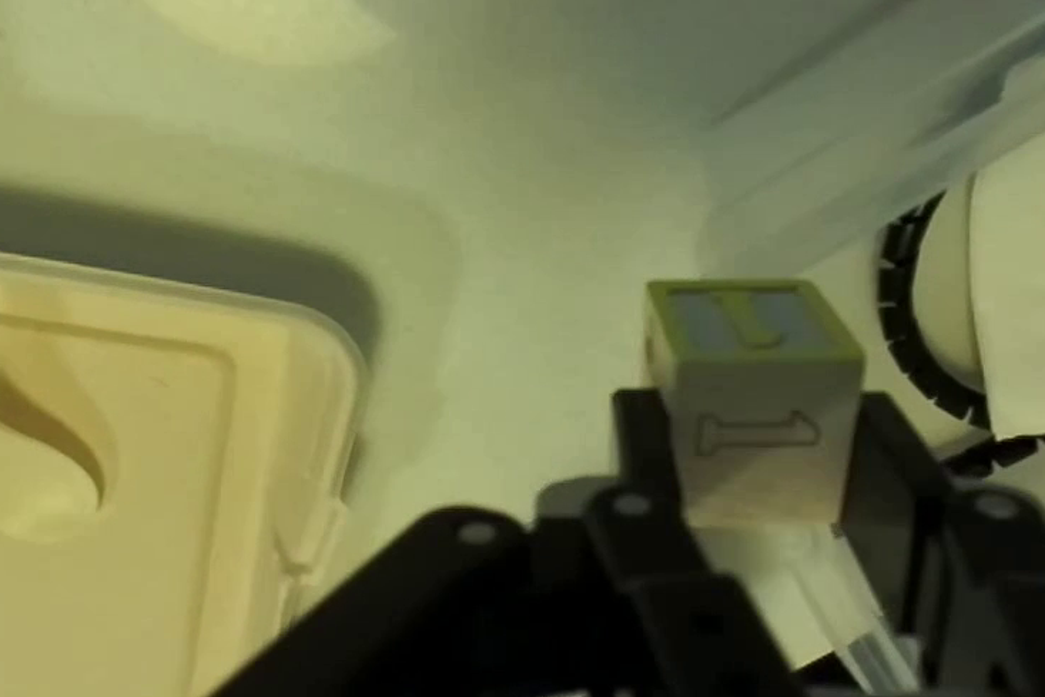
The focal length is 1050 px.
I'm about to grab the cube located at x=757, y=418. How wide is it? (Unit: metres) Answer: 0.030 meters.
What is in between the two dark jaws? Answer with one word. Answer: Block
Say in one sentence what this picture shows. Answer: A black gripper is holding a small toy block with a green-edged face above a pale, smooth surface.
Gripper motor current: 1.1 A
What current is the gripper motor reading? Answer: 1.1 A
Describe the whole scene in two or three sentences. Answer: A black gripper at the bottom holds a pale toy block that has a green border on its top face. On the left is a yellowish, rounded-corner object that looks like a container or lid, and on the right is a whitish round thing with a black segmented edge. The background is a smooth, pale surface in yellowish light.
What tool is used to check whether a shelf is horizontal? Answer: A spirit level
